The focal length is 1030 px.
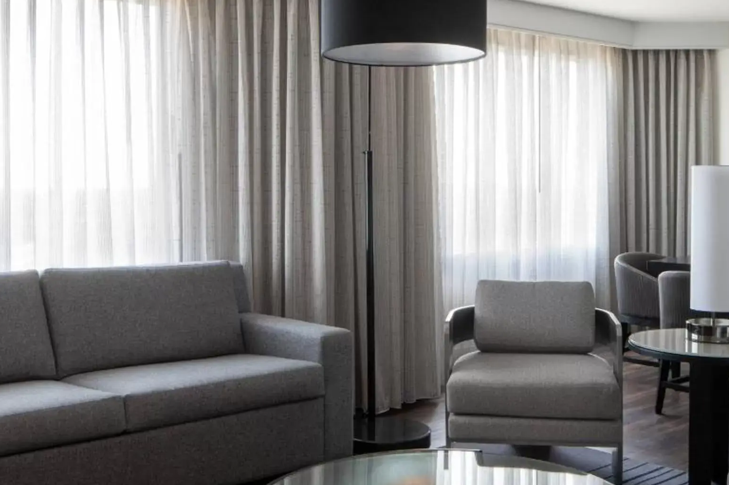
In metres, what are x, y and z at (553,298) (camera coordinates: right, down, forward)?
(0.83, 0.25, 4.47)

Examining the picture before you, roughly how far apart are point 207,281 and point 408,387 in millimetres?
1537

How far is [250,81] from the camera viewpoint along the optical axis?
4.97 m

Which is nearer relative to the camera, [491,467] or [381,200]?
[491,467]

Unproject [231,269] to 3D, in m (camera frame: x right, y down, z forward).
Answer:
(-0.60, 0.12, 4.68)

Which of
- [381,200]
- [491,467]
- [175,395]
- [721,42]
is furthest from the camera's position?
[721,42]

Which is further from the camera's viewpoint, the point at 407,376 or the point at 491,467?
the point at 407,376

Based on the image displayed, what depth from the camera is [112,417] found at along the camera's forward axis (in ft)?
11.6

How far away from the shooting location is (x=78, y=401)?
3.48 metres

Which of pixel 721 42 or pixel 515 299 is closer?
pixel 515 299

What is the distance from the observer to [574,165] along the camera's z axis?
704 centimetres

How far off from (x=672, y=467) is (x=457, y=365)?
1.00 m

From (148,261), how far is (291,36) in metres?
1.27

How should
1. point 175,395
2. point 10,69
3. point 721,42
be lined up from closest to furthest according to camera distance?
1. point 175,395
2. point 10,69
3. point 721,42

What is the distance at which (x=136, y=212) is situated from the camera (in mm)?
4760

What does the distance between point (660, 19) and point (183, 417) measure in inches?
192

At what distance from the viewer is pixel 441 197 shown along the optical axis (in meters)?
6.05

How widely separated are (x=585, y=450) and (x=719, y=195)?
4.86 feet

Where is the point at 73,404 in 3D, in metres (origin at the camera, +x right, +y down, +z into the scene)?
(-0.97, 0.54, 3.46)

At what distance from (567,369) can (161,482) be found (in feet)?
5.33

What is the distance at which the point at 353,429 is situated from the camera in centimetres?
456

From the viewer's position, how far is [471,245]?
6299 mm

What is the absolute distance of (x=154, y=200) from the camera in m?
4.80
